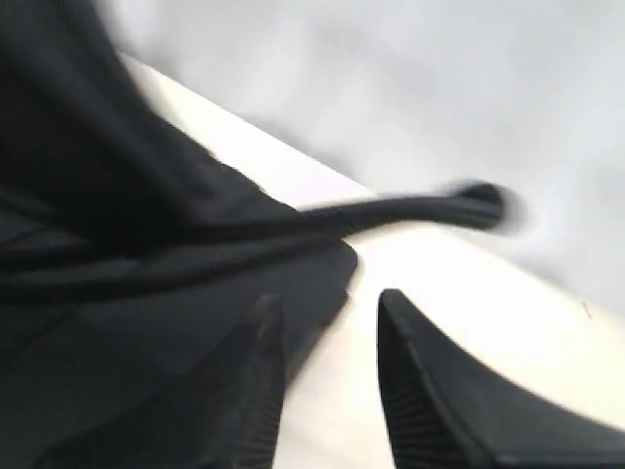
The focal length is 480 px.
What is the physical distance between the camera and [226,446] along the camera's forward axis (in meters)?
0.056

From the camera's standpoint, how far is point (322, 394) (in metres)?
0.263

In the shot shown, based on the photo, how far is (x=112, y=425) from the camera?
0.064m

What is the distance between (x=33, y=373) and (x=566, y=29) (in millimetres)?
394

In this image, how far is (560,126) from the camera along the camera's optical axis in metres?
0.394

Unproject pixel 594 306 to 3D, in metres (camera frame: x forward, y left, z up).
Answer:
(0.467, -0.271, -0.087)

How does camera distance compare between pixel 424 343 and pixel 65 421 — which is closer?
pixel 424 343

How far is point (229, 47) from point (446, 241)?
0.268m

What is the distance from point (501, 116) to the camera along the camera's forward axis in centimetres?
40.1

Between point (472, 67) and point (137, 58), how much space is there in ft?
1.005

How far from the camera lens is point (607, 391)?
370 millimetres

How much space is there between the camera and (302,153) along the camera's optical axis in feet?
1.532

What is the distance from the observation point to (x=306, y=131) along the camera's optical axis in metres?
0.452

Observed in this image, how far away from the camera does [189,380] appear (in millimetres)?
78

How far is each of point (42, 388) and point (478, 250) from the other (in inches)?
15.80

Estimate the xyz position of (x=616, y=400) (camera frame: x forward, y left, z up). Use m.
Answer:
(0.366, -0.230, -0.139)

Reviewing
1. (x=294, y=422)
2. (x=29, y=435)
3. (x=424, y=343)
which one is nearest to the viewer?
(x=424, y=343)

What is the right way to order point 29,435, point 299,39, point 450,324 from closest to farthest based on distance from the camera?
point 29,435, point 450,324, point 299,39

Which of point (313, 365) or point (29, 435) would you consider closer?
point (29, 435)

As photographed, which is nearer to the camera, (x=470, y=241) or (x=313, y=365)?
(x=313, y=365)

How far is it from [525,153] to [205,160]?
0.279 meters

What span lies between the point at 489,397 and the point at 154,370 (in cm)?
12.6

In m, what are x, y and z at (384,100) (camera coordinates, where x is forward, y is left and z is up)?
(0.419, -0.063, 0.100)
